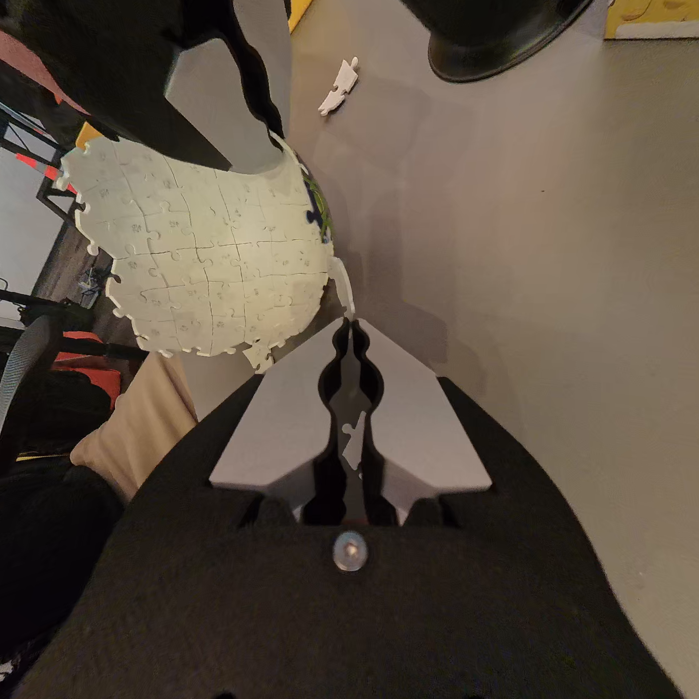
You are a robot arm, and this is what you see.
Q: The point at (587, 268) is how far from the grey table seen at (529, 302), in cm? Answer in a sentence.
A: In the real scene, the grey table seen at (529, 302) and the point at (587, 268) are separated by 2.4 cm, point to point.
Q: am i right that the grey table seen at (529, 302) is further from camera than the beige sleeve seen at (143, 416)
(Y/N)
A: N
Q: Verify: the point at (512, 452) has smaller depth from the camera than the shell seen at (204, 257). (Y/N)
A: Y
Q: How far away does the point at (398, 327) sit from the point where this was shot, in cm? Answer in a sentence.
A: The point at (398, 327) has a depth from the camera of 16.5 cm.
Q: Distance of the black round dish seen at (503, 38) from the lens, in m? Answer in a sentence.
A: The black round dish seen at (503, 38) sits 0.153 m from the camera.
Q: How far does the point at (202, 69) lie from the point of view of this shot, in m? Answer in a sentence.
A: Relative to the camera, the point at (202, 69) sits at a depth of 0.089 m.
